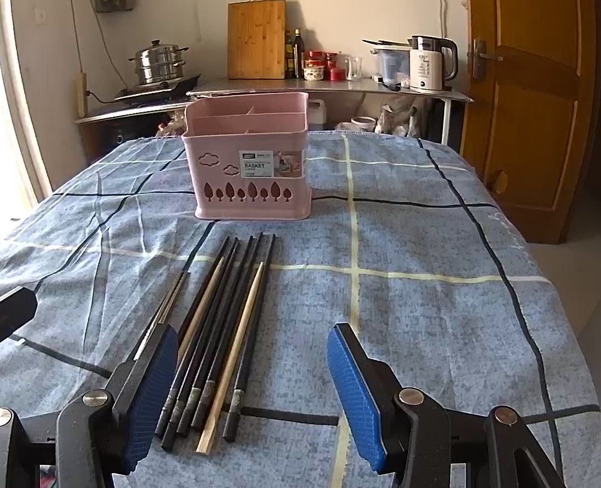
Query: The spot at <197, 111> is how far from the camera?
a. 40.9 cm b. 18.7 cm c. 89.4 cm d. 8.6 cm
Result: a
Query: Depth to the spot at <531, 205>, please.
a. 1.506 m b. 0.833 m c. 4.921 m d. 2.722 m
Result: a
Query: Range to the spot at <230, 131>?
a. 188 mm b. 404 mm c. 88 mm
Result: b
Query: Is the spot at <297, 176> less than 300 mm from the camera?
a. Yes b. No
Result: b
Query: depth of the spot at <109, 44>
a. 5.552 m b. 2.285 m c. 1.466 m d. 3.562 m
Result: c
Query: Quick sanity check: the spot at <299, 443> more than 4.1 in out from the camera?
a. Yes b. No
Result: a
